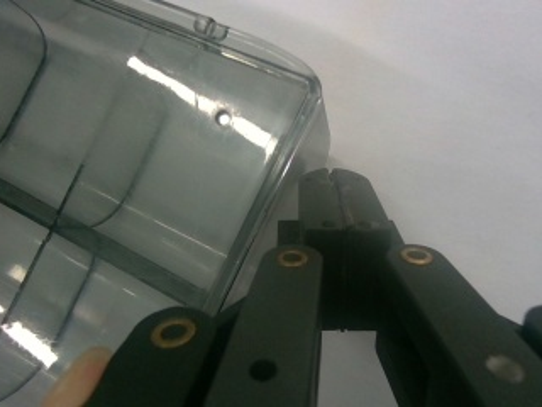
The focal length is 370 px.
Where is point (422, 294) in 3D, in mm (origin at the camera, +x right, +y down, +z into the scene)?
(26, 16, 61)

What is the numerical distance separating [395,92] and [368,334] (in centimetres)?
8.2

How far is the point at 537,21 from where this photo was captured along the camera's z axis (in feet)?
0.376

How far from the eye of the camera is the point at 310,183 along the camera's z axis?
0.104m

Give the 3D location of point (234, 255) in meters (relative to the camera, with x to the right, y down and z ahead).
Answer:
(-0.011, 0.016, 0.114)

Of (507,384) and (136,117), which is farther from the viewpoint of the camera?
(136,117)

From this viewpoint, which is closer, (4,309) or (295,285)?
(295,285)

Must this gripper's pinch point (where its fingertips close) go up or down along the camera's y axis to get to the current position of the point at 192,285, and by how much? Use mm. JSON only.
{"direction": "down", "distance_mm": 18}

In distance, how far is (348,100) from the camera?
0.420 ft

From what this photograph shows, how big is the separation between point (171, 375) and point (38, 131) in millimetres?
127

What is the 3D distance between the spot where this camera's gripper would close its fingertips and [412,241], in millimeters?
28

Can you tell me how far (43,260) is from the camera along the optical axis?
0.130 m

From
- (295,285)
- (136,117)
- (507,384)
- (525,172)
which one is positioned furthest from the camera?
(136,117)

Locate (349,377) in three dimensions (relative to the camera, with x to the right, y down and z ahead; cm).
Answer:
(2.5, 5.6, 11.6)

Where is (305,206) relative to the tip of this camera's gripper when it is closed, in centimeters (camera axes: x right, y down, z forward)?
(-1.0, -0.6, -2.1)

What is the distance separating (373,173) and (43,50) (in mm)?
136

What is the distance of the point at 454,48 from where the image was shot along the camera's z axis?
0.121 meters

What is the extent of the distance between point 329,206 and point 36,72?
132 millimetres

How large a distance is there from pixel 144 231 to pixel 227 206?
2.8 centimetres

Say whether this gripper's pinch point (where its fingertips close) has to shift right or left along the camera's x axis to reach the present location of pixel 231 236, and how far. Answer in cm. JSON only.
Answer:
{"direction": "left", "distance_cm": 3.1}

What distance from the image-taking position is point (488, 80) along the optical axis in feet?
0.382

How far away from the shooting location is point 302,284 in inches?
2.63

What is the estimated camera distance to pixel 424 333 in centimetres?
5.5

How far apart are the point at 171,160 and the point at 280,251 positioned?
0.064 meters

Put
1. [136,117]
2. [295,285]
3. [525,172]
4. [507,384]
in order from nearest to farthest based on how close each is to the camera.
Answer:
[507,384] → [295,285] → [525,172] → [136,117]

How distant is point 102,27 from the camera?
0.145 metres
